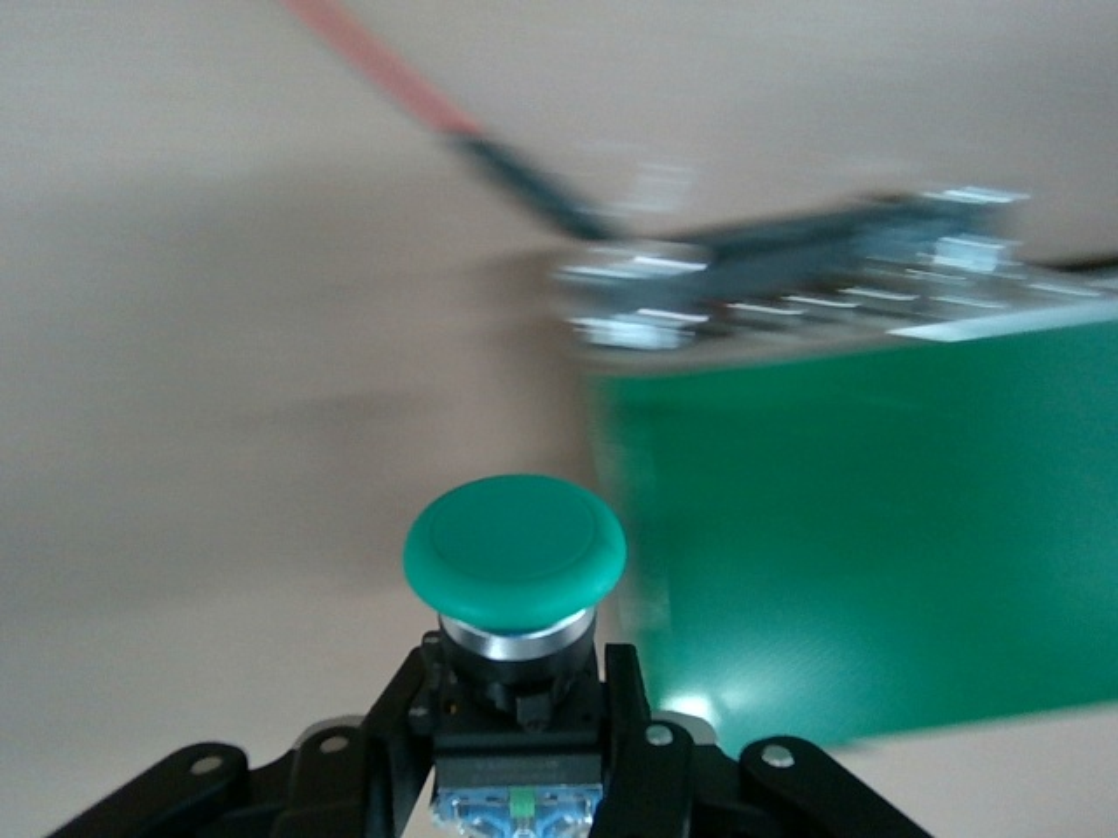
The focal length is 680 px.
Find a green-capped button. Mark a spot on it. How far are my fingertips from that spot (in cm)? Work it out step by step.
Where the fingertips would meet: pixel (521, 682), depth ~ 16.4 cm
Green-capped button: pixel (514, 550), depth ~ 12.0 cm
Forward = object depth - fingertip depth = 12.0 - 16.4 = -4.4 cm
Right of the fingertips ~ 0.2 cm
Down from the fingertips ~ -4.0 cm
Total distance = sqrt(forward**2 + right**2 + down**2) = sqrt((-4.4)**2 + 0.2**2 + (-4.0)**2) = 5.9 cm
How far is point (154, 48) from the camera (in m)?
0.186
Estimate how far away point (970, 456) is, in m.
0.186
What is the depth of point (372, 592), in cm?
27.5
